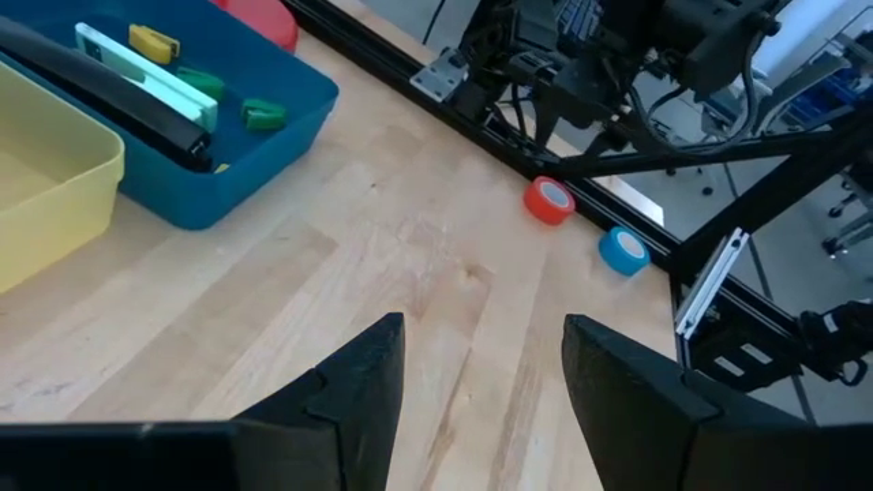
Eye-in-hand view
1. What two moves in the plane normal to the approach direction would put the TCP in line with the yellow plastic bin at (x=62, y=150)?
25.6cm left; 2.0cm up.
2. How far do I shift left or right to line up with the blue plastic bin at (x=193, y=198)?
17.6cm left.
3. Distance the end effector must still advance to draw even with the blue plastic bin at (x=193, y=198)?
Approximately 19.1cm.
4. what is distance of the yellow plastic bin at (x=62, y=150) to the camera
Approximately 28.3cm.
